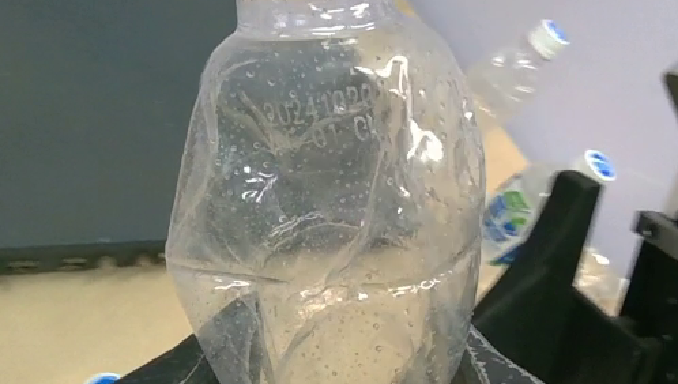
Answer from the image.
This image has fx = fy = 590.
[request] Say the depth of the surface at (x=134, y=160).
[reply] Close to 16.7 inches.
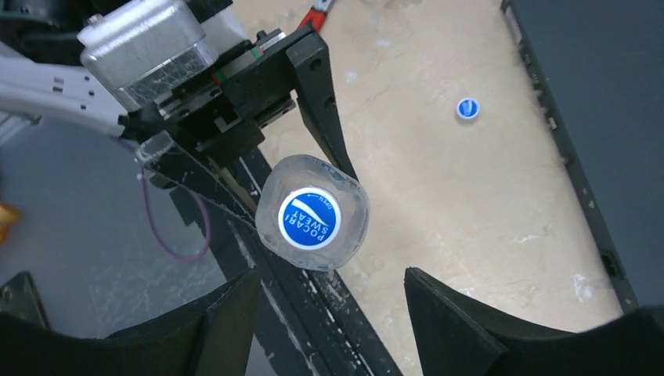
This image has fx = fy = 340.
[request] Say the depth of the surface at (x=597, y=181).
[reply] Close to 15.1 inches.
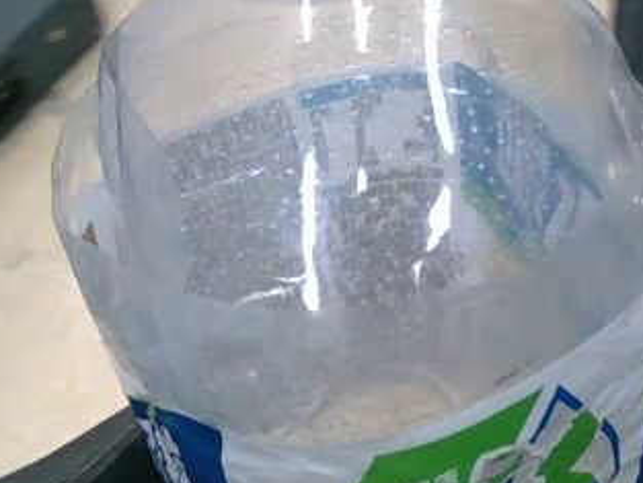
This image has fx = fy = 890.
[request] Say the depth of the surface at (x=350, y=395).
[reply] Close to 3.1 inches.
